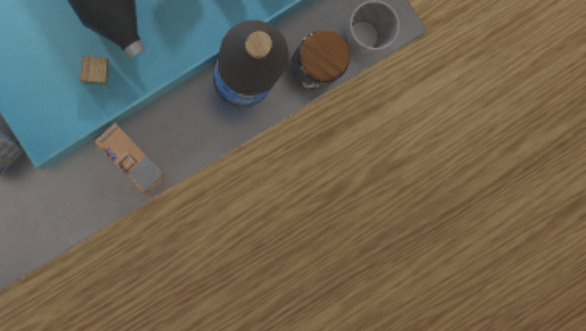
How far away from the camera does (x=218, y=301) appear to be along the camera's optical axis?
7.699ft

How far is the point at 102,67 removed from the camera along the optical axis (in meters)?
1.37

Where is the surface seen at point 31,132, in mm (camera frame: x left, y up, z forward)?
(385, 48, 1394)

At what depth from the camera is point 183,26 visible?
1.43 m

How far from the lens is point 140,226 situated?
7.652ft

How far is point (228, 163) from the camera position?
2.36 meters

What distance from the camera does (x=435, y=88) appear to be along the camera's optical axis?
2433mm

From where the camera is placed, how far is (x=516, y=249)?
8.000 feet

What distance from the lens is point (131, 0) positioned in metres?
1.35

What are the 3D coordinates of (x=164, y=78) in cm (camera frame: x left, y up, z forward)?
(19.2, 13.0, 142.1)

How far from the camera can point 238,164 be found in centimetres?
236.6
